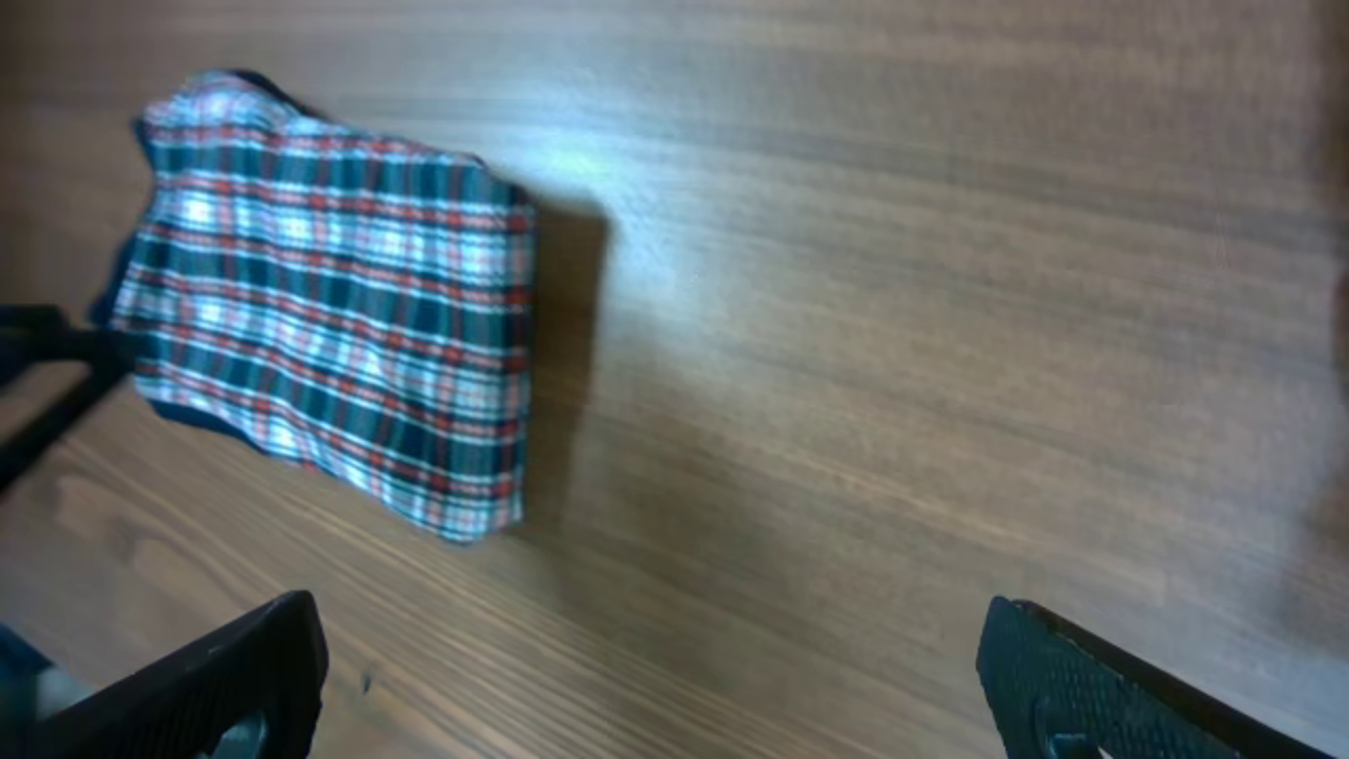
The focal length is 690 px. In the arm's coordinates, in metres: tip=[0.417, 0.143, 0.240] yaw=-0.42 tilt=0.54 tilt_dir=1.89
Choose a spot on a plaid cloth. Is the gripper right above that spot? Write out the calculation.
Plaid cloth: at (317, 298)
Where the gripper would land: (864, 432)
Offset right in the image ~ -0.333 m
Offset up in the image ~ 0.070 m
Image right, in the arm's axes = (cos(yaw), sin(yaw)) = (cos(-0.42), sin(-0.42)) = (0.913, -0.408)
Image up, in the arm's axes = (-sin(yaw), cos(yaw)) = (0.408, 0.913)
Move = offset right * image right + offset up * image up = -0.333 * (0.913, -0.408) + 0.070 * (0.408, 0.913) = (-0.275, 0.200) m
Target = tip + move = (0.417, 0.143) + (-0.275, 0.200) = (0.142, 0.343) m
Distance to move = sqrt((-0.275)**2 + 0.200**2) = 0.340 m
Lined up (within 0.02 m)? 0.340 >= 0.02, so no
